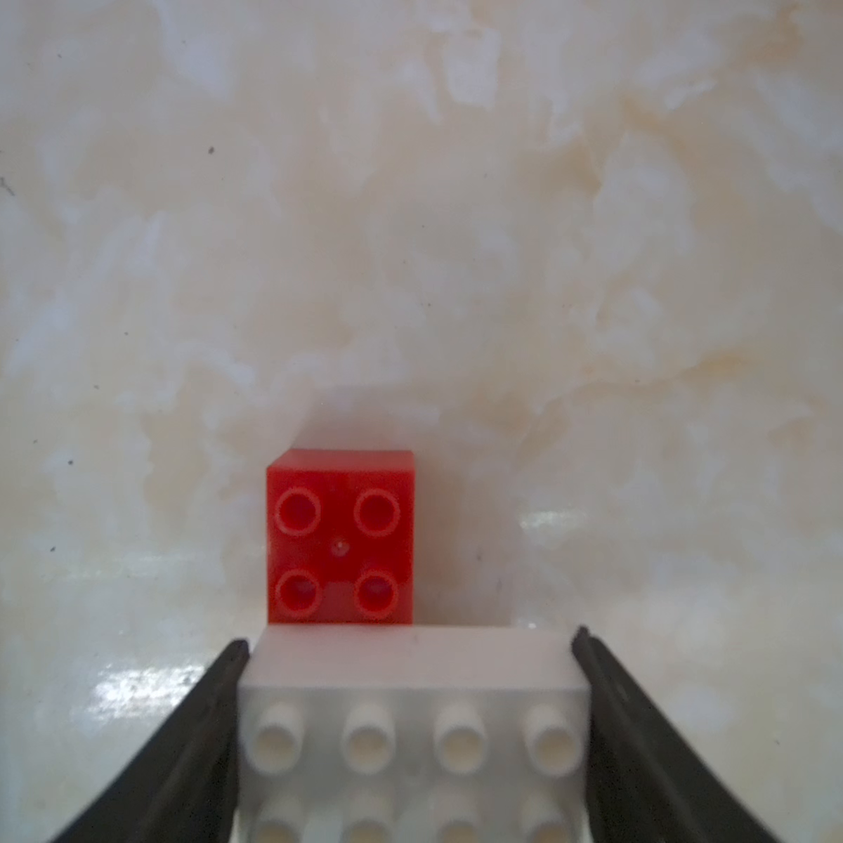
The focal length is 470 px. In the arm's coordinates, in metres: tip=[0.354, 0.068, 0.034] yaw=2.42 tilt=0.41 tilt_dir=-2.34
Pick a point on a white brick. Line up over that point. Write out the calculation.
White brick: pixel (412, 731)
Spot straight below the gripper: (415, 677)
Error right in the picture: about -0.002 m
Error up in the picture: about 0.005 m (measured parallel to the ground, though from here the point appears below the landing spot)
Picture right, in the arm's axes = (cos(yaw), sin(yaw)) = (cos(2.42), sin(2.42)) = (-0.751, 0.661)
Picture up, in the arm's axes = (-sin(yaw), cos(yaw)) = (-0.661, -0.751)
Move = error right * picture right + error up * picture up = -0.002 * (-0.751, 0.661) + 0.005 * (-0.661, -0.751) = (-0.002, -0.005) m
Goal = tip + move = (0.354, 0.068) + (-0.002, -0.005) = (0.352, 0.063) m
Distance to move = sqrt((-0.002)^2 + (-0.005)^2) = 0.005 m
Lined up before moving (within 0.02 m)? 0.005 < 0.02, so yes
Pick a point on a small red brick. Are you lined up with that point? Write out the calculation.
Small red brick: pixel (341, 537)
Spot straight below the gripper: (415, 677)
Error right in the picture: about -0.015 m
Error up in the picture: about 0.028 m
Picture right, in the arm's axes = (cos(yaw), sin(yaw)) = (cos(2.42), sin(2.42)) = (-0.751, 0.661)
Picture up, in the arm's axes = (-sin(yaw), cos(yaw)) = (-0.661, -0.751)
Move = error right * picture right + error up * picture up = -0.015 * (-0.751, 0.661) + 0.028 * (-0.661, -0.751) = (-0.007, -0.031) m
Goal = tip + move = (0.354, 0.068) + (-0.007, -0.031) = (0.347, 0.037) m
Distance to move = sqrt((-0.007)^2 + (-0.031)^2) = 0.032 m
Lined up (within 0.02 m)? 0.032 >= 0.02, so no
